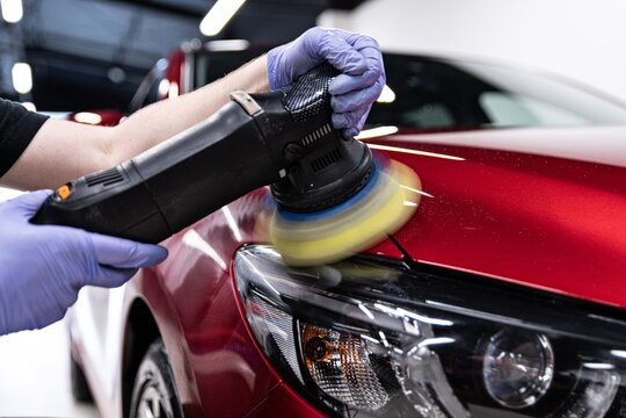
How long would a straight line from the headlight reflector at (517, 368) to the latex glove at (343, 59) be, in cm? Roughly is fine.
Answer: 36 cm
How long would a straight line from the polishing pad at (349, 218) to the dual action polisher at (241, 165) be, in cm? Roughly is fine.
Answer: 12 cm
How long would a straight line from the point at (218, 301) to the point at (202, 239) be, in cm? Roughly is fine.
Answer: 11 cm
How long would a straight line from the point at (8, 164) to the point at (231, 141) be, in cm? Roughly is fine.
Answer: 55 cm
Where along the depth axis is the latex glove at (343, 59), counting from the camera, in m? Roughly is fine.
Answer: 1.13 m
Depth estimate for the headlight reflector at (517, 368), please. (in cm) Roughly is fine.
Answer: 99 cm
